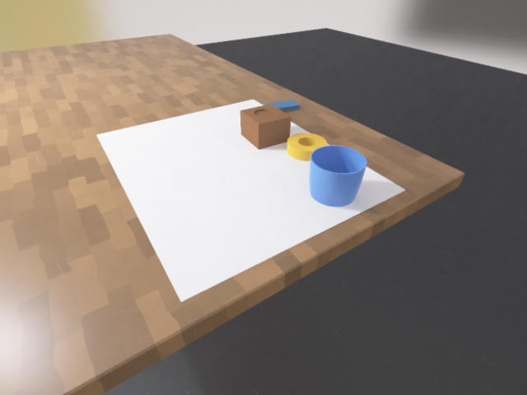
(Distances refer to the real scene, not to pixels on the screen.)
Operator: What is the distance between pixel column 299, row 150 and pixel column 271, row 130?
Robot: roughly 0.067 m
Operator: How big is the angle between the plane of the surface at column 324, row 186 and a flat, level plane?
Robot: roughly 86 degrees
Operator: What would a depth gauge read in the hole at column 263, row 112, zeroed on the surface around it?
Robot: roughly 0.004 m
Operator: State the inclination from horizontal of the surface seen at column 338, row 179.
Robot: roughly 89 degrees
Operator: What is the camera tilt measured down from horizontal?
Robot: roughly 38 degrees
